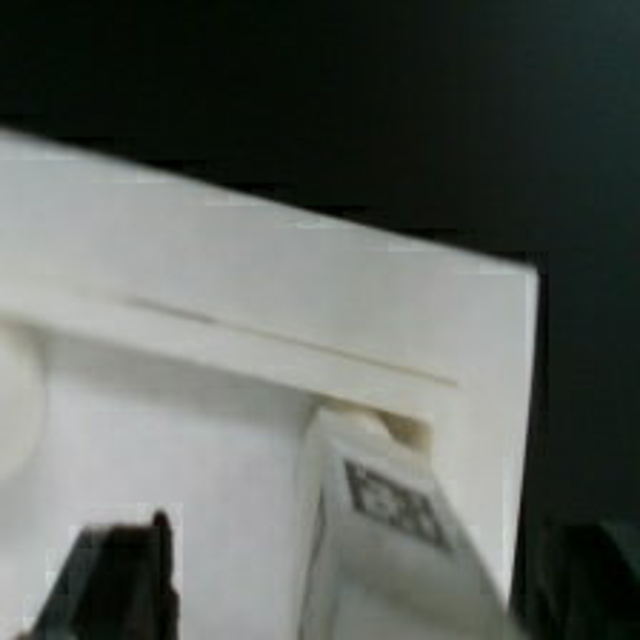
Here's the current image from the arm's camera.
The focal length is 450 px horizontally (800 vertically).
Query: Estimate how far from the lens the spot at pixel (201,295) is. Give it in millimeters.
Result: 122 mm.
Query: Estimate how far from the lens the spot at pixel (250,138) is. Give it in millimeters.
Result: 149 mm.
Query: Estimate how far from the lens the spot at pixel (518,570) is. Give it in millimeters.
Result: 160 mm.
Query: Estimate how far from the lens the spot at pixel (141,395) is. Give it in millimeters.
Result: 148 mm.
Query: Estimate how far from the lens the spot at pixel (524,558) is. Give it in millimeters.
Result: 160 mm.
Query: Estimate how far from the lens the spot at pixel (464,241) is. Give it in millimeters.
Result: 154 mm.
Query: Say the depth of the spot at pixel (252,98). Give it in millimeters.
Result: 148 mm.
